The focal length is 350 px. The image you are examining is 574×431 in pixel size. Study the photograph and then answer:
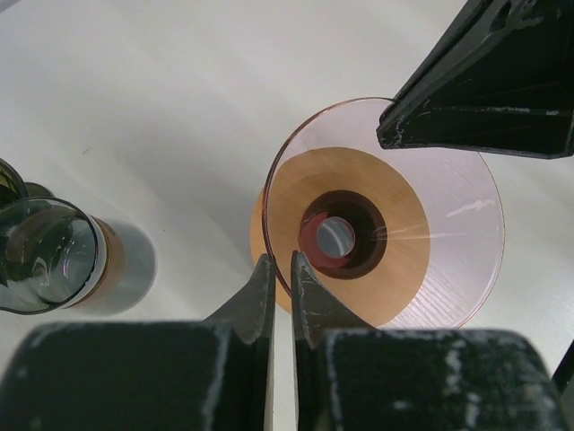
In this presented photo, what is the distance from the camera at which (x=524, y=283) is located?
390 millimetres

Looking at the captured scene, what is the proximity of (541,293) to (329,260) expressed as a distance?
1.003 ft

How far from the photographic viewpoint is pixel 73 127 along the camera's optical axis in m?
0.355

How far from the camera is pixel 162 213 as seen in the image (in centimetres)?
35.0

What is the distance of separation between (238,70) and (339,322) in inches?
14.75

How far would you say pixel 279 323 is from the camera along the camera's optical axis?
34.4cm

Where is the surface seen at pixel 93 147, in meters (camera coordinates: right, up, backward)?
(-0.200, 0.072, -0.354)

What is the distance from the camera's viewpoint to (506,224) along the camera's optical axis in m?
0.401

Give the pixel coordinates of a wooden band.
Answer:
(113,262)

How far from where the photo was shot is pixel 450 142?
15.9cm

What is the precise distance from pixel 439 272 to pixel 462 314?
0.028 m

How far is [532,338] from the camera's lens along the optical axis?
378 millimetres

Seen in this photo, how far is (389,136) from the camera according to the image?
173 millimetres

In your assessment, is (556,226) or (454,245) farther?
(556,226)

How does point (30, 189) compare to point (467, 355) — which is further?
point (30, 189)

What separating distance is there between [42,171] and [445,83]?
0.367m

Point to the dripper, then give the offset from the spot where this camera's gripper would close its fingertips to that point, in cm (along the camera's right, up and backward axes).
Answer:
(430, 269), offset (8.9, -1.4, -6.7)

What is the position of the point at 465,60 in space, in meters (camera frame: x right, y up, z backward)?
(0.065, 0.058, -0.129)
